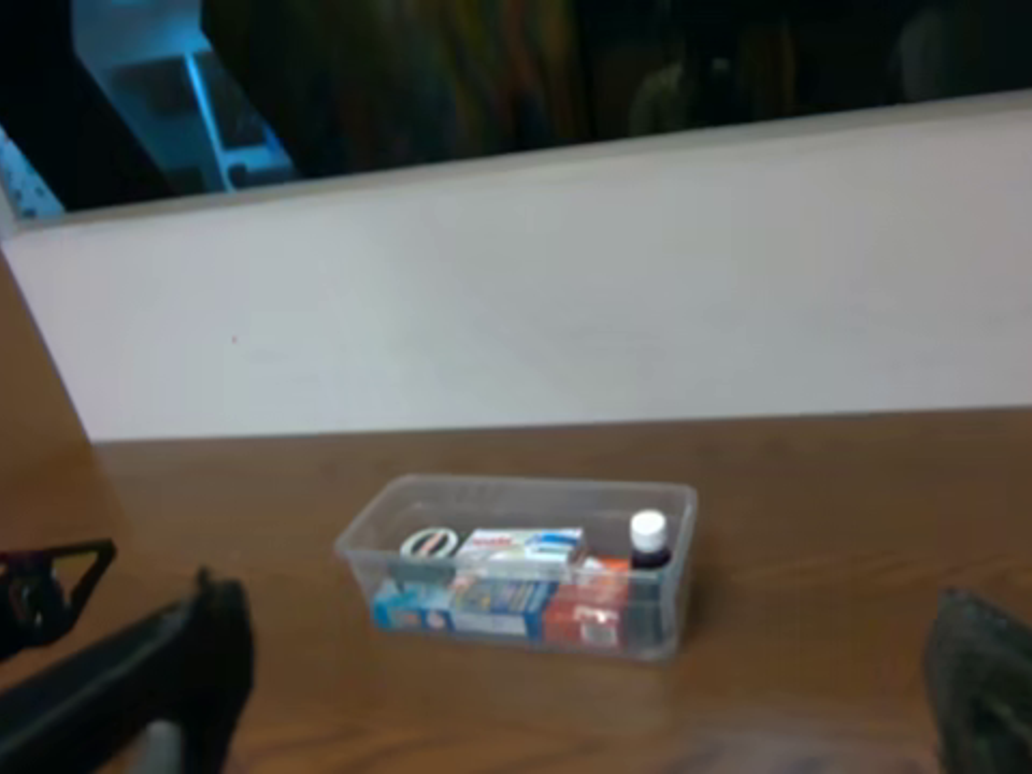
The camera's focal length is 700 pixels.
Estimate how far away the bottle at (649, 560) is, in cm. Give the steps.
Real span ≈ 11.5 cm
Edge pixels: (646, 648), (651, 511)
Span in the image = √((651 - 646)² + (648 - 511)²) = 137 px
Depth = focal length · real span / span in the image = 700 · 11.5 / 137 = 58.8 cm
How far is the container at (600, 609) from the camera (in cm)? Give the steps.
Real span ≈ 30.9 cm
Edge pixels: (340, 558), (688, 573)
Span in the image = √((688 - 340)² + (573 - 558)²) = 348 px
Depth = focal length · real span / span in the image = 700 · 30.9 / 348 = 62.2 cm
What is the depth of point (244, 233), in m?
0.989
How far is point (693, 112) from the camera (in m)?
0.860
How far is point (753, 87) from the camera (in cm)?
83.5
